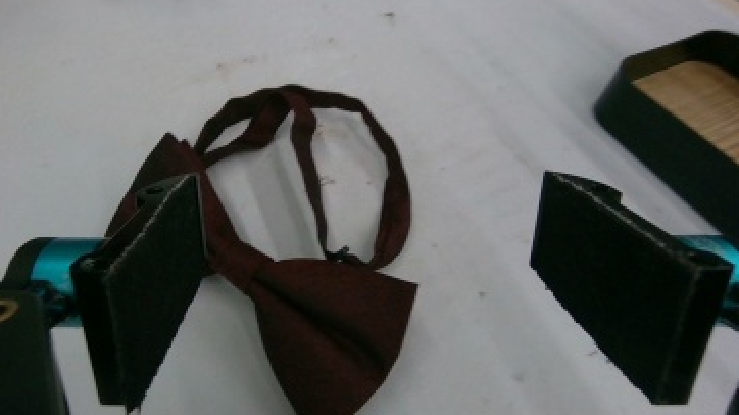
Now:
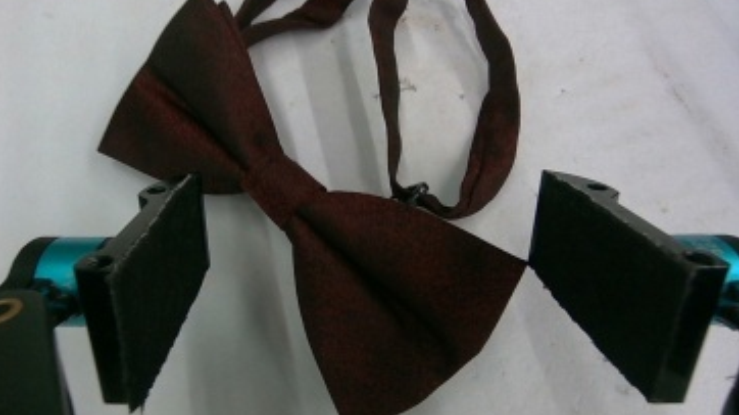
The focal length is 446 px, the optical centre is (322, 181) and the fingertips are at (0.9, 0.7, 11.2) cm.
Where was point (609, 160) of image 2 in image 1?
[481, 212]
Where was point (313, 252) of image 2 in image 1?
[269, 305]
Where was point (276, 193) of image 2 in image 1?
[237, 266]
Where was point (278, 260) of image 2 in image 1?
[245, 323]
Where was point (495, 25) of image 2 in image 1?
[381, 130]
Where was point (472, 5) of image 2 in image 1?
[366, 117]
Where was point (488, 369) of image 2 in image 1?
[417, 379]
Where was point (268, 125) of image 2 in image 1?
[226, 222]
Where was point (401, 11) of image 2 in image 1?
[313, 129]
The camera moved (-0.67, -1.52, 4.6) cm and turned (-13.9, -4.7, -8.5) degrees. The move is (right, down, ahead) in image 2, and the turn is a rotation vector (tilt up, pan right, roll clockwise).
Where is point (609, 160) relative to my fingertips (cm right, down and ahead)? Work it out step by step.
In image 1: (481, 212)
Lens distortion: small
With the camera's turn undone = (481, 212) rotated by (13.9, 4.7, 8.5) degrees = (526, 130)
Parallax in x = 526 - 609 = -83 px
Pixels from centre = 526 - 322 = 204 px
Depth = (focal length * move right - pixels from centre * move ahead) / parallax = (446 * (-0.67) - 204 * 4.6) / (-83) = (-298.82 - 938.4) / (-83) = -1237.22 / (-83) = 14.9 cm
Right of the camera = (x - centre x) * depth / focal length = (609 - 322) * 14.9 / 446 = 9.6 cm
Down from the camera = (y - centre y) * depth / focal length = (160 - 181) * 14.9 / 446 = -0.7 cm
From the fingertips = (right, down, depth) - fingertips = (9.6, -0.7, 14.9) - (0.9, 0.7, 11.2) = (8.7, -1.4, 3.7) cm
Would closing now pinch that exact spot? no
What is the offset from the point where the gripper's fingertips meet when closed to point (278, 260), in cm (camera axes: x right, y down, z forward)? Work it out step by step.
In image 1: (245, 323)
Lens distortion: small
With the camera's turn undone = (245, 323) rotated by (13.9, 4.7, 8.5) degrees = (273, 200)
Parallax in y = 200 - 260 = -60 px
Pixels from centre = 200 - 181 = 19 px
Depth = (focal length * move down - pixels from centre * move ahead) / parallax = (446 * (-1.52) - 19 * 4.6) / (-60) = (-677.92 - 87.4) / (-60) = -765.32 / (-60) = 12.8 cm
Right of the camera = (x - centre x) * depth / focal length = (278 - 322) * 12.8 / 446 = -1.3 cm
Down from the camera = (y - centre y) * depth / focal length = (260 - 181) * 12.8 / 446 = 2.3 cm
From the fingertips = (right, down, depth) - fingertips = (-1.3, 2.3, 12.8) - (0.9, 0.7, 11.2) = (-2.2, 1.6, 1.6) cm
Would closing now pinch that exact spot? no
